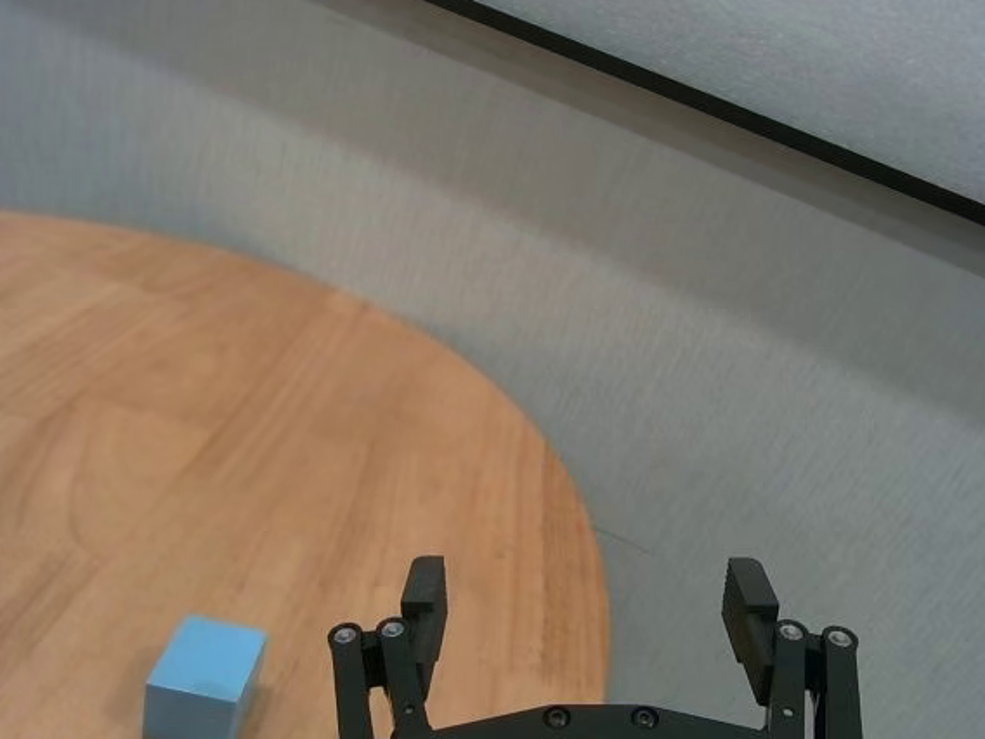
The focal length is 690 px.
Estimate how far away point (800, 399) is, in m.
0.528
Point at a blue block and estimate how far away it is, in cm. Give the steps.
Location: (203, 677)
Endpoints: (153, 671), (250, 696)
Apparent span = √((250 - 153)² + (696 - 671)²) = 100 px
Actual span ≈ 3.3 cm
Depth = focal length × actual span / apparent span = 690 × 3.3 / 100 = 22.8 cm
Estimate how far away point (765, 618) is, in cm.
14.8
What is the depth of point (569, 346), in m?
0.561
